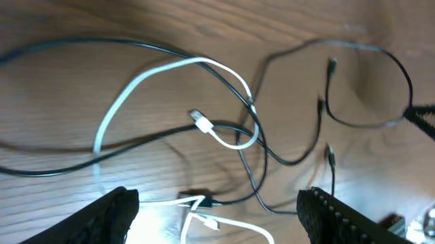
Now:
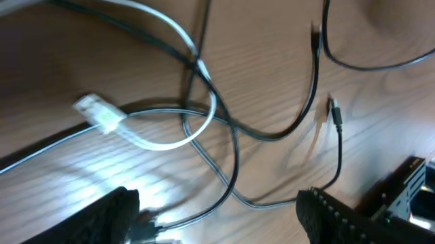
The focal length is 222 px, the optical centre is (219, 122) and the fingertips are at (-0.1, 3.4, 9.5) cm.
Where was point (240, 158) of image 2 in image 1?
[265, 172]
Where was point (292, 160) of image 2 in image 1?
[297, 185]
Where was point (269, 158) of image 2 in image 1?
[283, 179]
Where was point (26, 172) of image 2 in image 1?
[158, 145]
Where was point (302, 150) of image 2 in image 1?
[304, 180]
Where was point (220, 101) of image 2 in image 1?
[260, 129]
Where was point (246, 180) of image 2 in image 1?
[267, 190]
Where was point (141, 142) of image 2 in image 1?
[220, 140]
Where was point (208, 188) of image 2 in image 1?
[243, 187]
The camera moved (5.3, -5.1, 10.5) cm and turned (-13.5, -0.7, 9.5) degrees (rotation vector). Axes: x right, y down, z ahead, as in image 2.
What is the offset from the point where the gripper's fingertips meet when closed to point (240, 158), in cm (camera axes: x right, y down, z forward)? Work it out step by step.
Match in image 1: (265, 172)
Lens distortion: small
Corrected for the turn = (265, 172) rotated by (13.5, 0.7, -9.5) degrees = (270, 111)
Parallax in y = 111 - 158 = -47 px
Pixels from centre = 111 - 122 = -11 px
Depth = (focal length × move down - pixels from centre × move ahead) / parallax = (222 × (-5.1) - (-11) × 10.5) / (-47) = (-1132.2 - (-115.5)) / (-47) = -1016.7 / (-47) = 21.6 cm
Right of the camera = (x - centre x) × depth / focal length = (240 - 219) × 21.6 / 222 = 2.0 cm
Down from the camera = (y - centre y) × depth / focal length = (158 - 122) × 21.6 / 222 = 3.5 cm
Offset = (right, down, depth) - fingertips = (2.0, 3.5, 21.6) - (-0.1, 3.4, 9.5) = (2.1, 0.1, 12.1) cm
Between the fingers? no
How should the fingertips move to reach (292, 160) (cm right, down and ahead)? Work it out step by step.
Match in image 1: (297, 185)
Lens distortion: small
Corrected for the turn = (297, 185) rotated by (13.5, 0.7, -9.5) degrees = (302, 118)
Parallax in y = 118 - 160 = -42 px
Pixels from centre = 118 - 122 = -4 px
Depth = (focal length × move down - pixels from centre × move ahead) / parallax = (222 × (-5.1) - (-4) × 10.5) / (-42) = (-1132.2 - (-42)) / (-42) = -1090.2 / (-42) = 26.0 cm
Right of the camera = (x - centre x) × depth / focal length = (292 - 219) × 26.0 / 222 = 8.5 cm
Down from the camera = (y - centre y) × depth / focal length = (160 - 122) × 26.0 / 222 = 4.5 cm
Offset = (right, down, depth) - fingertips = (8.5, 4.5, 26.0) - (-0.1, 3.4, 9.5) = (8.6, 1.1, 16.5) cm
Between the fingers? no
